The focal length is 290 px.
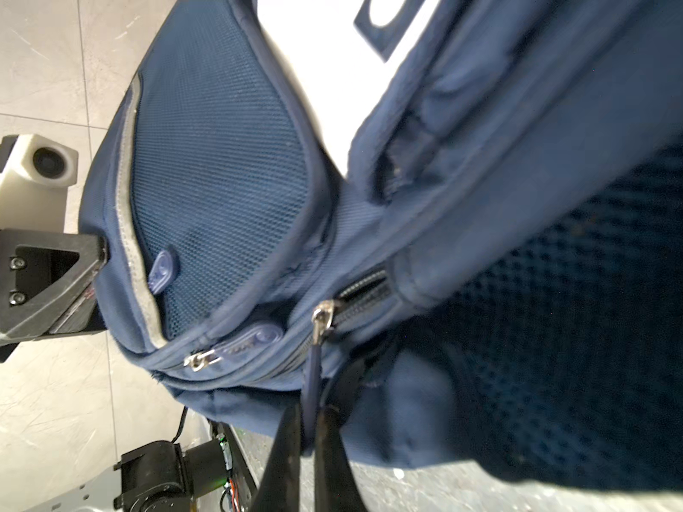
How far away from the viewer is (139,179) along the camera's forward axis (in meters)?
0.150

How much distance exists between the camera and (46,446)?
52.4 centimetres

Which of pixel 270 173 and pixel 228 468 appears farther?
pixel 228 468

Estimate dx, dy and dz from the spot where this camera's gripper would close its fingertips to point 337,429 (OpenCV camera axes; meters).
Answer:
(0.011, -0.006, -0.015)

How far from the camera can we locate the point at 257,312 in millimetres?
101

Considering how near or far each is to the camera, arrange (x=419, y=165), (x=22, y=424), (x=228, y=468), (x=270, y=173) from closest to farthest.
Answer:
1. (x=419, y=165)
2. (x=270, y=173)
3. (x=228, y=468)
4. (x=22, y=424)

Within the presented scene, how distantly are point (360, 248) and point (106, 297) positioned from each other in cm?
15.7

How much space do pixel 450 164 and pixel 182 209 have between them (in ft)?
0.367

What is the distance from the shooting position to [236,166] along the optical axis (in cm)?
10.5

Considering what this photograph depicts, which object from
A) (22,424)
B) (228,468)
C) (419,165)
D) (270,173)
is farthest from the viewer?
(22,424)

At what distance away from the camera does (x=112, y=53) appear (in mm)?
498

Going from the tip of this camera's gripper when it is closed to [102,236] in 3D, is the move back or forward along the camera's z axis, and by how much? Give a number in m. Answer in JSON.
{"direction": "forward", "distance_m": 0.063}

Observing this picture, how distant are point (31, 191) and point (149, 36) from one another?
51.9 cm

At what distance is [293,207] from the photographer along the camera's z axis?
8.6 centimetres

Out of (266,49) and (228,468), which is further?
(228,468)

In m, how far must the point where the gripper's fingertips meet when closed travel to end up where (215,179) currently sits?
0.091

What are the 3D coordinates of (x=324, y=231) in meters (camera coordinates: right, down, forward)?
(-0.006, -0.007, 0.088)

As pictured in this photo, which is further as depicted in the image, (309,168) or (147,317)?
(147,317)

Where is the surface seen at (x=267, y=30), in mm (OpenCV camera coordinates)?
(-29, -80, 107)

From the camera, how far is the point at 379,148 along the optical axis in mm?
67

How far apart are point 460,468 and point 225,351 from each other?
125mm

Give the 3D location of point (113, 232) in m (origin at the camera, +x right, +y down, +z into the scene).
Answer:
(-0.129, -0.013, 0.148)

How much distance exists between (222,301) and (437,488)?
0.147 m

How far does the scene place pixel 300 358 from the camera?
10.7 cm

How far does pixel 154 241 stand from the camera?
13.3cm

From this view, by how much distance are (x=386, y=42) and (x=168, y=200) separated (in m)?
0.114

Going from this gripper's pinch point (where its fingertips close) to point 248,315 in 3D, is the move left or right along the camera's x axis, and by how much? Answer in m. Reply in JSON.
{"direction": "left", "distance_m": 0.022}
